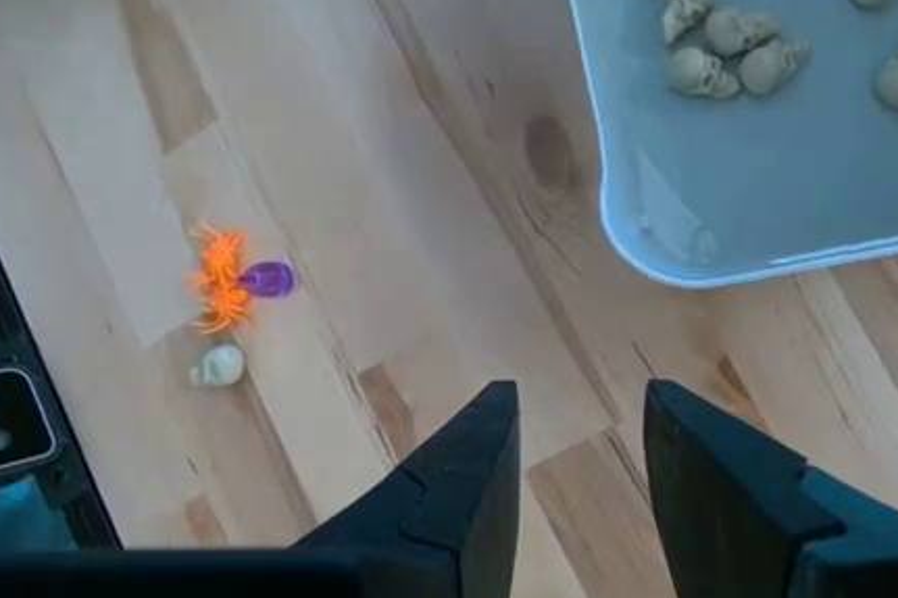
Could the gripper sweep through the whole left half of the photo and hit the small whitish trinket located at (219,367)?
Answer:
Yes
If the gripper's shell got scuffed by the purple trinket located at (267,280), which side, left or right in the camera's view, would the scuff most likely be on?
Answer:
Left
